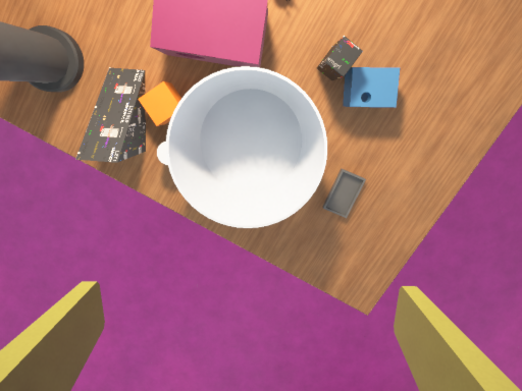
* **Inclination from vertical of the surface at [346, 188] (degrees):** 90
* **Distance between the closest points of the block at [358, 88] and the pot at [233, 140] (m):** 0.06
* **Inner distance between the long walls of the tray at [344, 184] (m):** 0.03
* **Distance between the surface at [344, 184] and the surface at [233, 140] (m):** 0.18
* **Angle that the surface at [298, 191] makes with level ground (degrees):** 83
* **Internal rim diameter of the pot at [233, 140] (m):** 0.19
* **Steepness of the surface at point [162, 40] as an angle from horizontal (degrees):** 0
